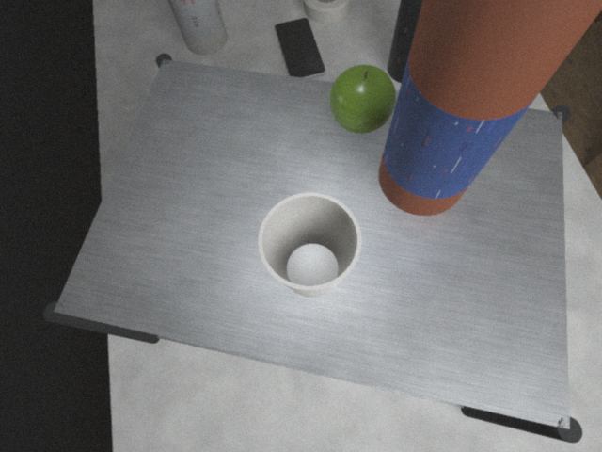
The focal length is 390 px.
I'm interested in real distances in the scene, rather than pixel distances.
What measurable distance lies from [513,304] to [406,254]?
103 millimetres

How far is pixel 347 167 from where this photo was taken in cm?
41.6

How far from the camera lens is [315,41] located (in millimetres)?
788

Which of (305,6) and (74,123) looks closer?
(305,6)

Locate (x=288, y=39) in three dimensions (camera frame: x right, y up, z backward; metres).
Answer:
(-0.026, 0.378, -0.794)

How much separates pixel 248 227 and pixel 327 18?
23.38 inches

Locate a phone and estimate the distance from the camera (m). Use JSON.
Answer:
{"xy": [299, 49], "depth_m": 0.783}

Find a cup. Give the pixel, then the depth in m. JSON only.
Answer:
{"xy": [309, 243], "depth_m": 0.382}

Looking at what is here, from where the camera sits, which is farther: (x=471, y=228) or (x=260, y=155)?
(x=260, y=155)

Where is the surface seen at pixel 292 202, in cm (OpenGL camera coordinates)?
(-0.7, 1.8, -31.4)

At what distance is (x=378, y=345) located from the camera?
13.73 inches

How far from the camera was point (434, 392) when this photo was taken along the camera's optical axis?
332 millimetres

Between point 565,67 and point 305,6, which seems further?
point 565,67

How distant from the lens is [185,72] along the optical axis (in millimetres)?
476

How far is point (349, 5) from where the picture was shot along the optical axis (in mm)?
806

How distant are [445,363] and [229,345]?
0.628ft

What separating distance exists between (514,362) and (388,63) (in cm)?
59.7

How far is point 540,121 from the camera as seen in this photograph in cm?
42.4

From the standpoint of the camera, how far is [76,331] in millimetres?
795
